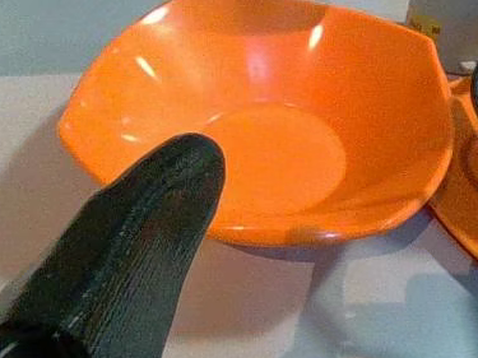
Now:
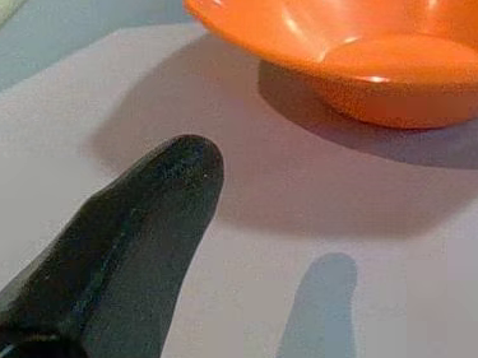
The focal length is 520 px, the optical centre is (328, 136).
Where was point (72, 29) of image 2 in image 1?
out of view
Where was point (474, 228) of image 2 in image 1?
[304, 328]
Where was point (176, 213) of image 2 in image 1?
on the gripper
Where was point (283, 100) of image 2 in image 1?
hidden
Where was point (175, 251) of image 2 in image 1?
on the gripper
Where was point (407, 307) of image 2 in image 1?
out of view
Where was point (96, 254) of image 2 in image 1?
on the gripper
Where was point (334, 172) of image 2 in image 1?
[197, 271]
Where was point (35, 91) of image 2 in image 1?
out of view
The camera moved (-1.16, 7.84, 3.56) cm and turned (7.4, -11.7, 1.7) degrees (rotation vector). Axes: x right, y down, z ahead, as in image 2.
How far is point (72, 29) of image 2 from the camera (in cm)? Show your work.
Same point in image 1: out of view, so can't triangulate
Depth by eye ≈ 32.0 cm
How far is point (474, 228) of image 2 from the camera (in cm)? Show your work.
Same point in image 1: (304, 328)
Lens distortion: small
Without the rotation = (304, 328) rotated by (-7.4, 11.7, -1.7) degrees = (420, 411)
Disparity in y = 411 − 228 = 183 px
Pixels from centre = 411 − 136 = 275 px
Depth = (focal length × move down − pixels from centre × move ahead) ÷ disparity = (520 × 7.84 − 275 × 3.56) ÷ 183 = (4076.8 − 979) ÷ 183 = 3097.8 ÷ 183 = 16.9 cm
